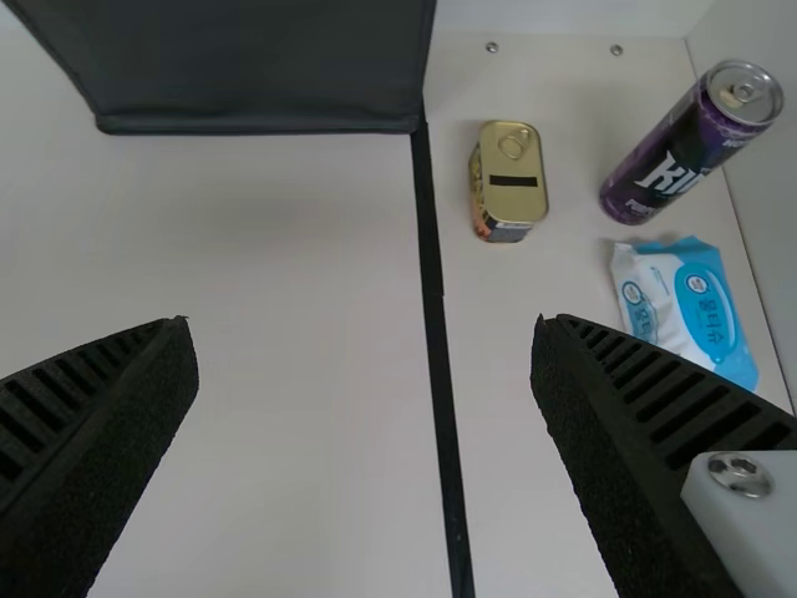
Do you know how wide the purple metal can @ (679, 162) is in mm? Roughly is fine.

55 mm

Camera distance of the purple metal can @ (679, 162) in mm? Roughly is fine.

373 mm

